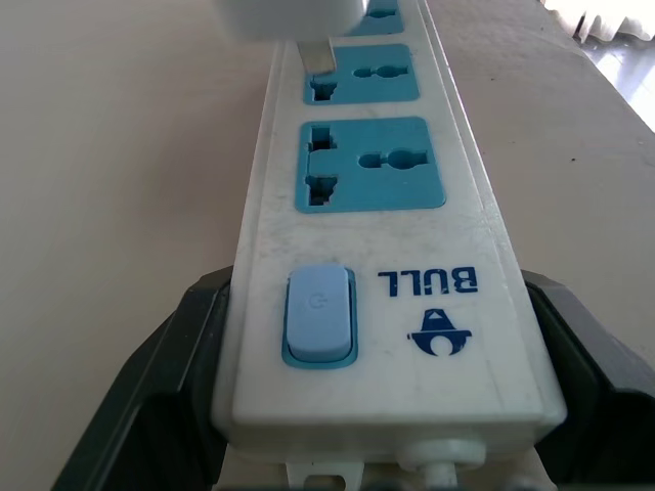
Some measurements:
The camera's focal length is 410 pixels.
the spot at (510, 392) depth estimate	64 mm
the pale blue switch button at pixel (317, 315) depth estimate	69 mm
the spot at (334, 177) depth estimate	92 mm
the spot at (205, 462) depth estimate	66 mm
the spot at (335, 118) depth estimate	105 mm
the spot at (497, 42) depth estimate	193 mm
